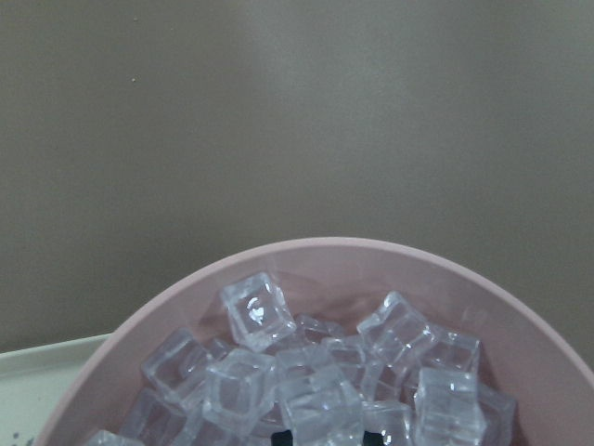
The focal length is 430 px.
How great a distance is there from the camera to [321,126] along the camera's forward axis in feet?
0.975

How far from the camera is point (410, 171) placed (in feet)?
0.949

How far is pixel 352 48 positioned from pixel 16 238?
0.260 meters

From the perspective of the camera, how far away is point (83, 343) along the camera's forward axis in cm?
22.9

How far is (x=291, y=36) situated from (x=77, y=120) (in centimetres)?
16.4

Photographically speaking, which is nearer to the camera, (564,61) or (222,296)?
(222,296)

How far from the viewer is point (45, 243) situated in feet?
0.826

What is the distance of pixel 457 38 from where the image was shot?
0.338 metres

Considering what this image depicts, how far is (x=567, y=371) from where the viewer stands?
0.149 meters

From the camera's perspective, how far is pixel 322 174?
0.284m

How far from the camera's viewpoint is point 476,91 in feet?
1.048

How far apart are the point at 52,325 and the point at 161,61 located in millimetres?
190

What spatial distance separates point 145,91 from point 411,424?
0.260 meters

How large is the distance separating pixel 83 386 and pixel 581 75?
38.8 centimetres

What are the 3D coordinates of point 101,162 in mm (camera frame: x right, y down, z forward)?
(-125, -40, 275)

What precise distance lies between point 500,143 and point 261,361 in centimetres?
23.6

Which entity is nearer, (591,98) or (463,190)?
(463,190)

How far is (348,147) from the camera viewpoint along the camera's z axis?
0.960 feet

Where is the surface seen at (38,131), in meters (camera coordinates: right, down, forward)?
(-0.168, -0.061, 0.279)

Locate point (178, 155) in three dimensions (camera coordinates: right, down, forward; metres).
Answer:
(-0.077, -0.045, 0.281)

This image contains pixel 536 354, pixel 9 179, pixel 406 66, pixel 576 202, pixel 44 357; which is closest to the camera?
pixel 536 354

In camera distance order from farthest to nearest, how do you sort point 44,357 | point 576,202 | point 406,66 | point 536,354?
point 406,66
point 576,202
point 44,357
point 536,354

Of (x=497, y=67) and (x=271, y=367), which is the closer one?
(x=271, y=367)
